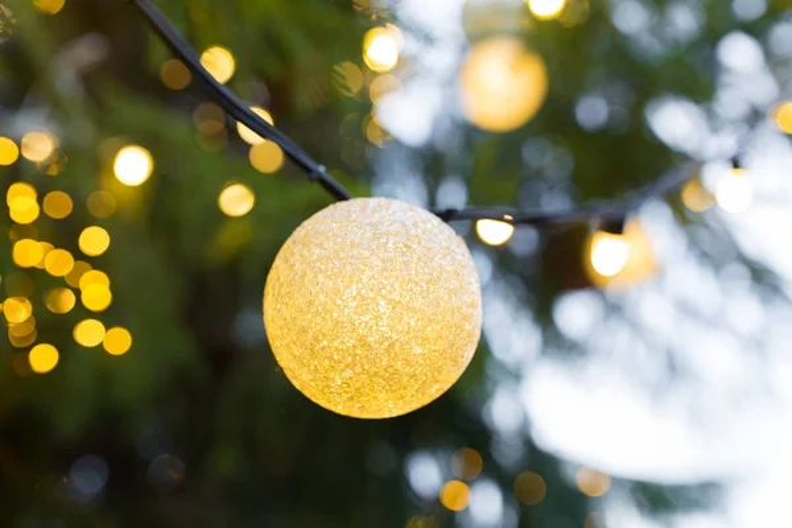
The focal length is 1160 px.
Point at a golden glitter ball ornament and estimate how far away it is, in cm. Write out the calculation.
Location: (372, 306)
Edge pixels: (359, 417), (386, 198)
Size in the image = sqrt((386 - 359)^2 + (417 - 198)^2) = 221 px
Physical size ≈ 6.5 cm
Depth = focal length * physical size / size in the image = 1160 * 6.5 / 221 = 34.1 cm
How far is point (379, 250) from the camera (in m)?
0.338
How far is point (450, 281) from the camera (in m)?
0.343
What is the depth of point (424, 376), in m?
0.345
